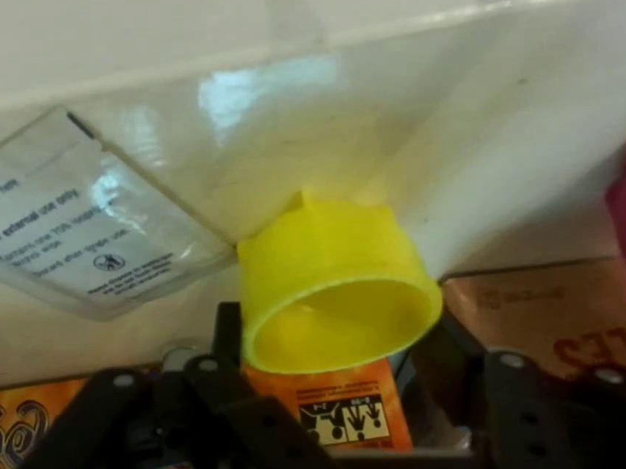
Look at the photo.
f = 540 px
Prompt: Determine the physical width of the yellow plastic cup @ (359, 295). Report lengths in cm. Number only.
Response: 4.9

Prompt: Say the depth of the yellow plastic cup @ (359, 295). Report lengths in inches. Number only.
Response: 6.4

